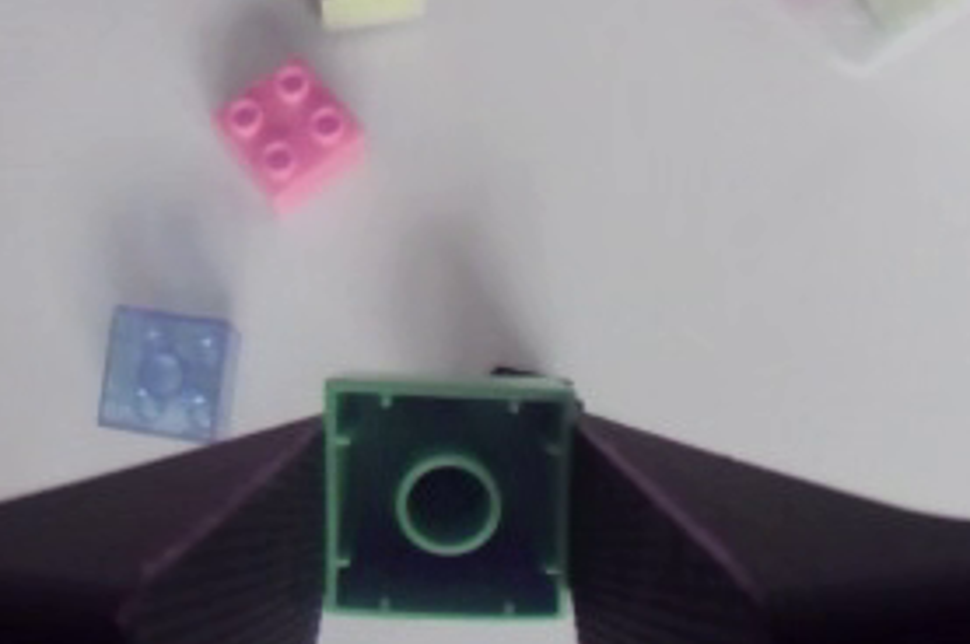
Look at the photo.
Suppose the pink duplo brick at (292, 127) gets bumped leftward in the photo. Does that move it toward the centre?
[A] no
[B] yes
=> A
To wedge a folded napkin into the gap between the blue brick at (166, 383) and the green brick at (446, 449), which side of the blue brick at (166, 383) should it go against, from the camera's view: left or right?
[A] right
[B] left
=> A
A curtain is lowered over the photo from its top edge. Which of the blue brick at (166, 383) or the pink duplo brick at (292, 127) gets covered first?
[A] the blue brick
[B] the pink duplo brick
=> B
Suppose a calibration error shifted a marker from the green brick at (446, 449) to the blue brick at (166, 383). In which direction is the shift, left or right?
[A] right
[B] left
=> B
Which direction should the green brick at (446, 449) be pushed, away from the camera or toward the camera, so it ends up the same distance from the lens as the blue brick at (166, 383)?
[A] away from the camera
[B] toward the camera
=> A
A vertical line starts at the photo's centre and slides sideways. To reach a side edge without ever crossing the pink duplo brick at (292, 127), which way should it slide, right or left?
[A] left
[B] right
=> B
